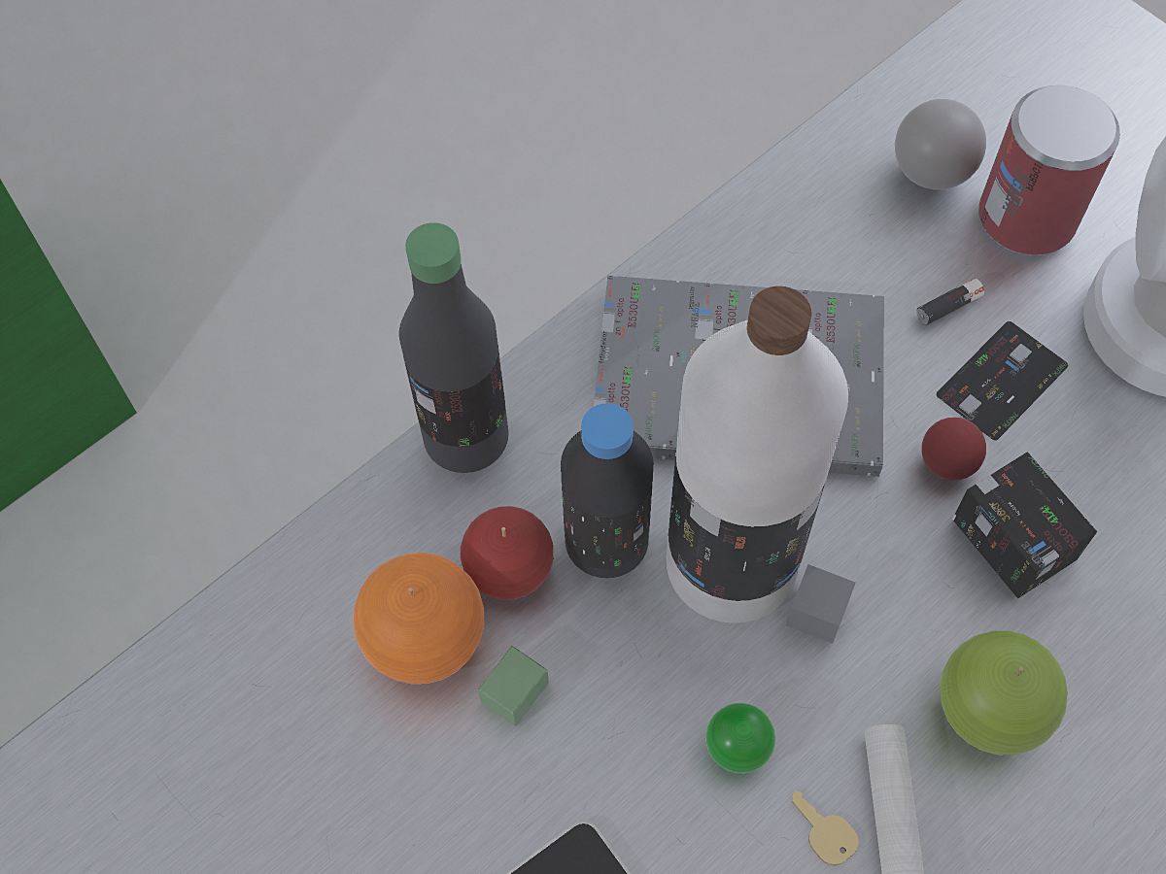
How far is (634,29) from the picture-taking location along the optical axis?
8.029 ft

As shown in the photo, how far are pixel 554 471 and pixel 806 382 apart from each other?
12.39 inches

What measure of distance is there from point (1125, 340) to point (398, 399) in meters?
1.272

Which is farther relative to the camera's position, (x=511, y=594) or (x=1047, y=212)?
(x=1047, y=212)

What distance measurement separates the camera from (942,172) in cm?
109.3

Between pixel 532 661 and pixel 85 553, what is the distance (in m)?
1.266

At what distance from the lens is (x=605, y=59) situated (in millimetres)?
2419

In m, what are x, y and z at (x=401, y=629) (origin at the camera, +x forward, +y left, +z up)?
(0.904, 0.110, -0.117)

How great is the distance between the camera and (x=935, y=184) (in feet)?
3.632

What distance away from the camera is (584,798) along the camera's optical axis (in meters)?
0.927

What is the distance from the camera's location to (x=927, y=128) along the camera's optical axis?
1087 mm

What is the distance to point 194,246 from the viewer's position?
88.99 inches

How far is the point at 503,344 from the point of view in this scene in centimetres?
217.4

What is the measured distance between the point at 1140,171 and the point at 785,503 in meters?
0.511

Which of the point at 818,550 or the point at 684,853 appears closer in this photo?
the point at 684,853

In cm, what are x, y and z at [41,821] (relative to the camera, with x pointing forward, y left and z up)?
(92.5, 33.5, -23.8)

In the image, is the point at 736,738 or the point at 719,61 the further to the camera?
the point at 719,61

